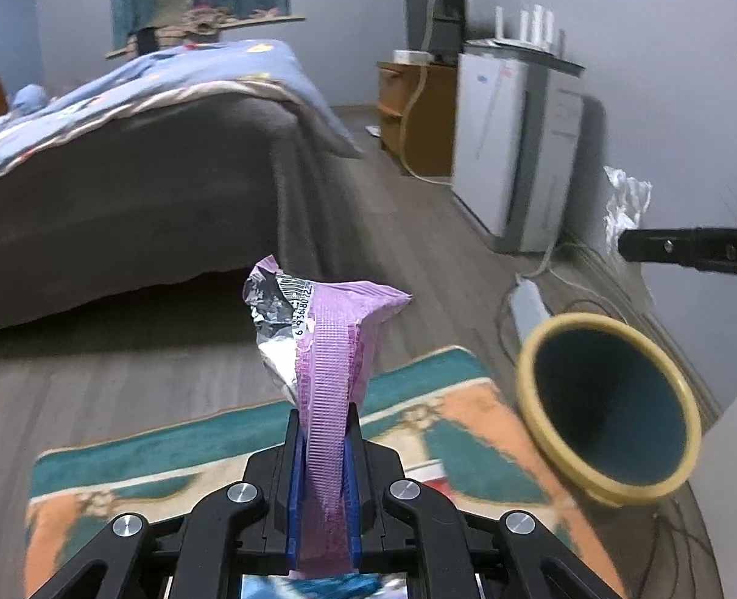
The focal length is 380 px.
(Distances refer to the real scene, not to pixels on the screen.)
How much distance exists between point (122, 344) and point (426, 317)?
712 millimetres

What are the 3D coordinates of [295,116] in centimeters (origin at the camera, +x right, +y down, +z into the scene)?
(-12.2, -32.9, 60.6)

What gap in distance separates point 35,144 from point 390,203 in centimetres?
113.5

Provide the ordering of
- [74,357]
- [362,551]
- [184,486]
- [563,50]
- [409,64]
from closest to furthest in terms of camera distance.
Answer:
[362,551], [184,486], [74,357], [563,50], [409,64]

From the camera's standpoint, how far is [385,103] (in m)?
1.670

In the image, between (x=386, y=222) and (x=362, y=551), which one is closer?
(x=362, y=551)

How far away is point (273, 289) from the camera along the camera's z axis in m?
0.130

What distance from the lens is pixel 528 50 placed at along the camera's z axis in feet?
2.427

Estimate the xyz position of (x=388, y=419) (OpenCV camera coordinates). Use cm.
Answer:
(2.0, 11.4, 34.7)

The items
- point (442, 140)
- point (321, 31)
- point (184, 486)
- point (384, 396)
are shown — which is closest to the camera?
point (184, 486)

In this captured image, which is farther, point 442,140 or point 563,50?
point 442,140

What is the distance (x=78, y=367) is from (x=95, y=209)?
0.371 m

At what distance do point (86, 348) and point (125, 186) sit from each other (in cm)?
42.3

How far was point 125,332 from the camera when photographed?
0.766 m

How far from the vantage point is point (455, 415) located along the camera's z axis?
0.352 meters

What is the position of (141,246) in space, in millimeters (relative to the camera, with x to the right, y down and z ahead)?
(-448, -114, 647)

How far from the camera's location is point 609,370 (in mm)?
451

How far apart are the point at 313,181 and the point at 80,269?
1.785 ft

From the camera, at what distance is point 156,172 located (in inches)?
23.08

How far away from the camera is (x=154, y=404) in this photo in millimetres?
616

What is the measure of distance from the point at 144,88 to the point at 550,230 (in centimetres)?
113.9

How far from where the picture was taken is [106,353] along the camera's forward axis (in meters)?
0.709

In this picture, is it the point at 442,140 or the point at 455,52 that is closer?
the point at 455,52
